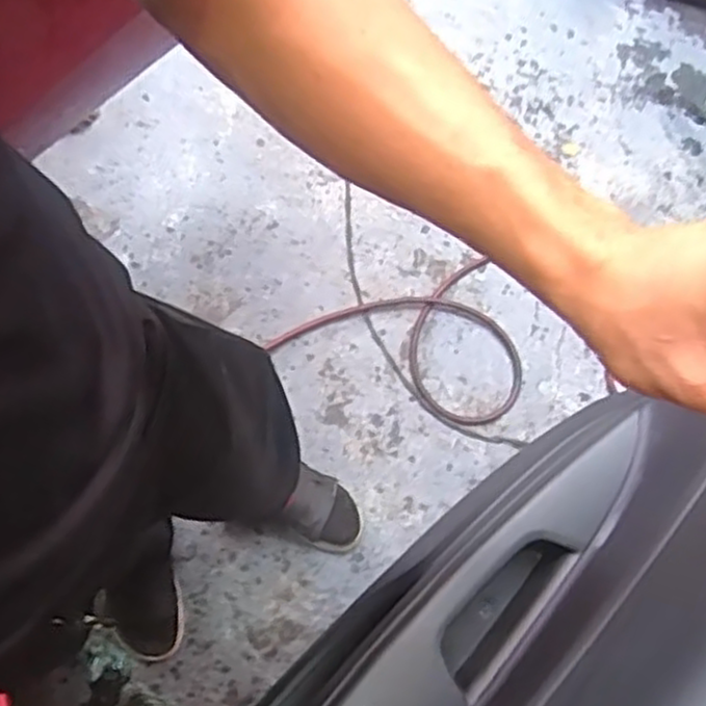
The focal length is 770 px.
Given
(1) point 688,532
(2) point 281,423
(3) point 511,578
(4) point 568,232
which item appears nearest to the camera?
(4) point 568,232

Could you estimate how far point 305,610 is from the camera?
1217 millimetres

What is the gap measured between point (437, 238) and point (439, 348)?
0.189m

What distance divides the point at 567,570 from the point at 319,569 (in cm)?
70.3

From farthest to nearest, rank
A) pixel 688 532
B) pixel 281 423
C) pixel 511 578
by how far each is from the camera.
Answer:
pixel 281 423
pixel 511 578
pixel 688 532

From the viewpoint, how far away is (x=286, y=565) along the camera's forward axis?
4.028ft

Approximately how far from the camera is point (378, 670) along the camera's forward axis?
1.879 ft

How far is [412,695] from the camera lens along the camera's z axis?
1.841 ft

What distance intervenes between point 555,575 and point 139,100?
111.9 centimetres

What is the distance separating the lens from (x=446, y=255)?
52.14 inches

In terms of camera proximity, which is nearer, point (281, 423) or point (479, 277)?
point (281, 423)

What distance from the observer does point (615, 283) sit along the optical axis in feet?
0.986

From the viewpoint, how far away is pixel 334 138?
34.2cm

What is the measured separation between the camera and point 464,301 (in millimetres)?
1338

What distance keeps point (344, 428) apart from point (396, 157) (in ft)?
3.241

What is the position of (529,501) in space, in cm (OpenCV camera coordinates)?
(14.3, 12.0, 61.5)

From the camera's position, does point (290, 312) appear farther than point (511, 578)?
Yes

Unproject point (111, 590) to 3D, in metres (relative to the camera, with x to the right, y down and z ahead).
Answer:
(-0.341, 0.337, 1.097)

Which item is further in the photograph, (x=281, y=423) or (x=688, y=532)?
(x=281, y=423)

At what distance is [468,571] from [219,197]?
3.081 feet

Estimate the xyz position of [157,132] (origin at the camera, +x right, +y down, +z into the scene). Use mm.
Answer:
(-342, -387, 1375)

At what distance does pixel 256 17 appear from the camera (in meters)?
0.319

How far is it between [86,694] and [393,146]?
1.098m
